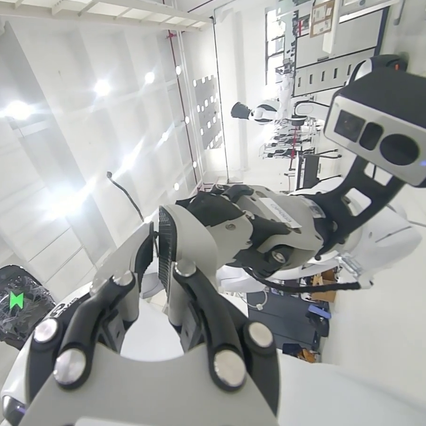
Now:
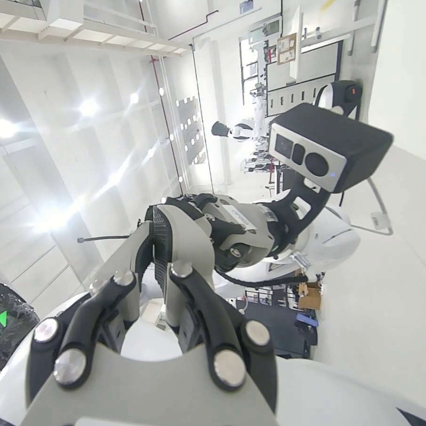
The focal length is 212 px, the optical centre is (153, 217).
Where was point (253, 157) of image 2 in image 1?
[274, 141]
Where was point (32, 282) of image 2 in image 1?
[48, 262]
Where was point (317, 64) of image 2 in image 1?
[355, 37]
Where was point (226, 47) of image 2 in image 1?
[252, 18]
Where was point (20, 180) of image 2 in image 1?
[35, 163]
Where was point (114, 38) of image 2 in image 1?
[130, 11]
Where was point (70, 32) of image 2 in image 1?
[84, 5]
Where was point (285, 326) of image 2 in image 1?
[296, 316]
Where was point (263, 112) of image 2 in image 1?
[289, 91]
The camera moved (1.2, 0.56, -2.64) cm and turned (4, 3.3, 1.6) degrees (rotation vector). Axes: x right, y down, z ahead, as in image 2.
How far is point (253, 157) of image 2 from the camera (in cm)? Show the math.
Same point in image 1: (274, 141)
Lens distortion: small
With the camera's turn undone = (274, 141) rotated by (-4, -3.3, -1.6) degrees = (254, 156)
Parallax in x = 254 − 253 = 1 px, too small to triangulate
Depth by eye ≈ 580.0 cm
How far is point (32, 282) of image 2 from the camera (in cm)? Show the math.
Same point in image 1: (48, 262)
Lens distortion: small
With the camera's turn undone = (48, 262) rotated by (-4, -3.3, -1.6) degrees = (32, 283)
Parallax in y = 283 − 282 = 1 px, too small to triangulate
Depth by eye ≈ 517.4 cm
